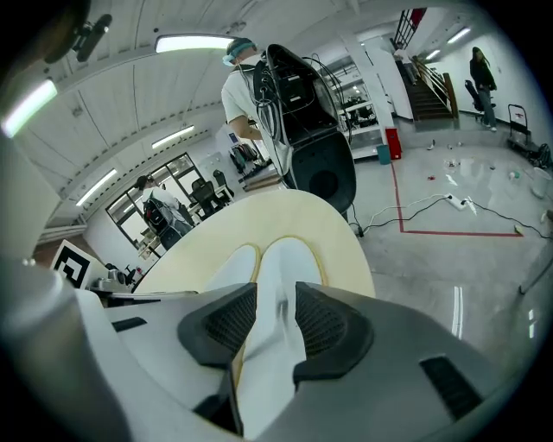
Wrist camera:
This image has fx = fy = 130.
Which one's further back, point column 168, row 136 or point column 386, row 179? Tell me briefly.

The farther one is point column 168, row 136.

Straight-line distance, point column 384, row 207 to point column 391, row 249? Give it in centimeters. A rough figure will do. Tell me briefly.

approx 53 cm

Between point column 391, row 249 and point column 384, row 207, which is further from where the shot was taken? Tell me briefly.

point column 384, row 207

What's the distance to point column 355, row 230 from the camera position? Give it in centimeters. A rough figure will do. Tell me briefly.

108 cm from the camera.

